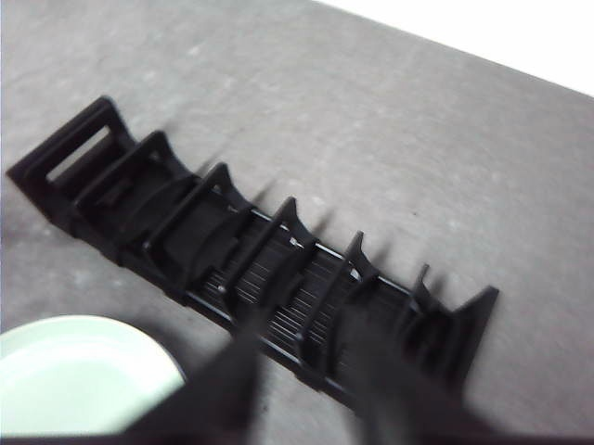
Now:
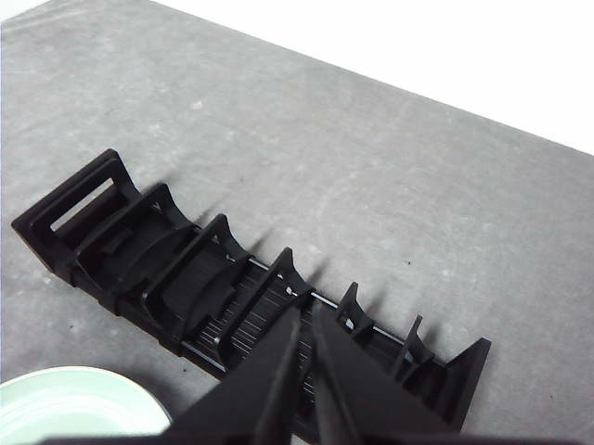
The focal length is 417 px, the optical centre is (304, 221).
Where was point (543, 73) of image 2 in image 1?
[560, 14]
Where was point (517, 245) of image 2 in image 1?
[526, 194]
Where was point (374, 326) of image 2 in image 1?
[379, 276]
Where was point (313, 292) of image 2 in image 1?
[317, 243]
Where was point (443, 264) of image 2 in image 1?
[450, 215]
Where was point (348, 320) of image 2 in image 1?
[353, 270]
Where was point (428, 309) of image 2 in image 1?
[434, 259]
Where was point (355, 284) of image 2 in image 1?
[360, 233]
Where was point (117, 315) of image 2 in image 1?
[120, 266]
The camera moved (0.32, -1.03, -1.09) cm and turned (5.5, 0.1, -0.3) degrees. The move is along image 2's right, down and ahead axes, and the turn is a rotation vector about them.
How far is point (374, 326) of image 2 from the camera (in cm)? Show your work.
In image 1: (379, 276)
Lens distortion: small
Corrected for the turn = (379, 276) rotated by (-5.5, -0.1, 0.3) degrees = (379, 318)
Shift in y = 318 - 326 = -8 px, too small to triangulate
Depth: about 38.2 cm
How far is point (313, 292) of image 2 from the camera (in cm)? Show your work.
In image 1: (317, 243)
Lens distortion: small
Corrected for the turn = (317, 243) rotated by (-5.5, -0.1, 0.3) degrees = (316, 284)
Shift in y = 284 - 292 = -8 px, too small to triangulate
Depth: about 40.3 cm
